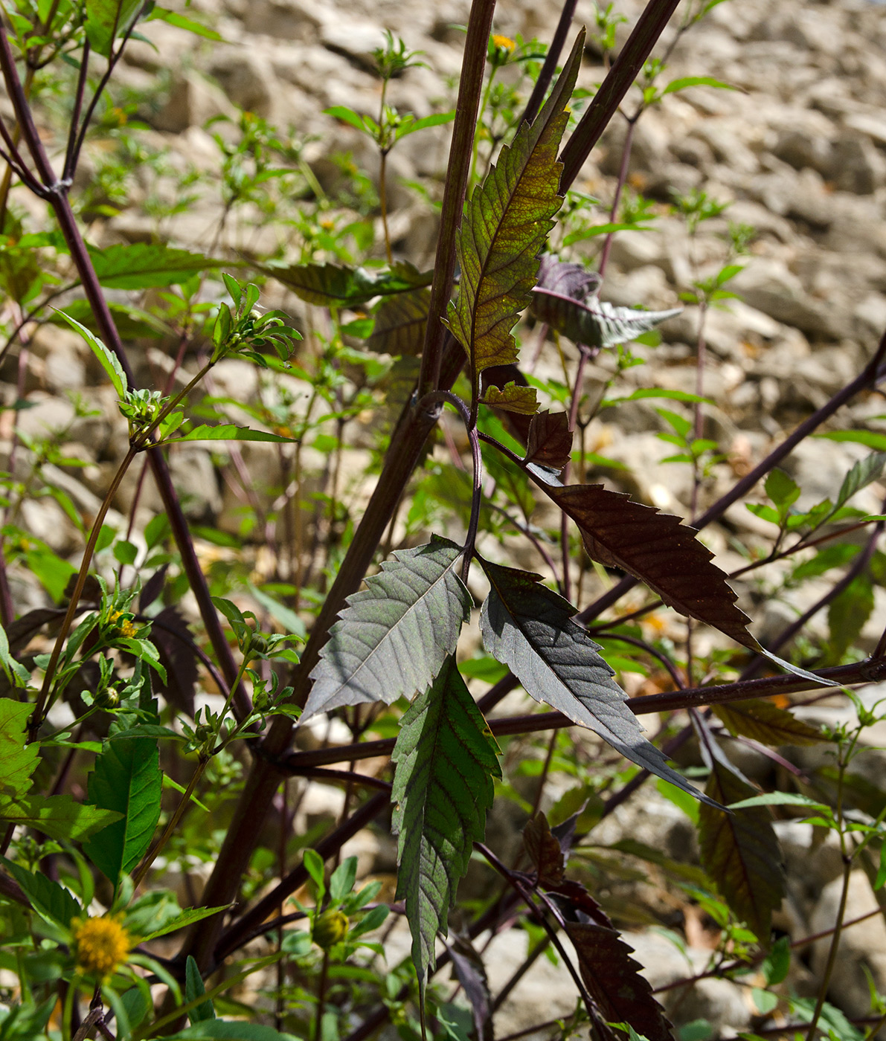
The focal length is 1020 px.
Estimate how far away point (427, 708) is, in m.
0.230
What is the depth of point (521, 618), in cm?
23.8
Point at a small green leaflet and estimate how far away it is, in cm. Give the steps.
Position in the image: (510, 230)
Endpoints: (476, 380), (582, 30)
Size in pixels = √((582 − 476)² + (380 − 30)²) = 366 px
Actual size ≈ 8.0 cm
Distance from the camera = focal length × actual size ÷ size in pixels = 1020 × 8.0 ÷ 366 = 22.3 cm
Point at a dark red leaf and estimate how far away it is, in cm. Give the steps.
Position in the image: (653, 554)
Endpoints: (536, 481), (757, 643)
Size in pixels = √((757 − 536)² + (643 − 481)²) = 274 px
Actual size ≈ 6.3 cm
Distance from the camera = focal length × actual size ÷ size in pixels = 1020 × 6.3 ÷ 274 = 23.5 cm
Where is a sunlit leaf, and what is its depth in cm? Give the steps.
Position in the image: (438, 803)
Endpoints: (422, 981), (454, 659)
Size in pixels = √((454 − 422)² + (981 − 659)²) = 324 px
Actual size ≈ 7.2 cm
Distance from the camera = focal length × actual size ÷ size in pixels = 1020 × 7.2 ÷ 324 = 22.7 cm
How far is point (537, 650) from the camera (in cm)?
23.4
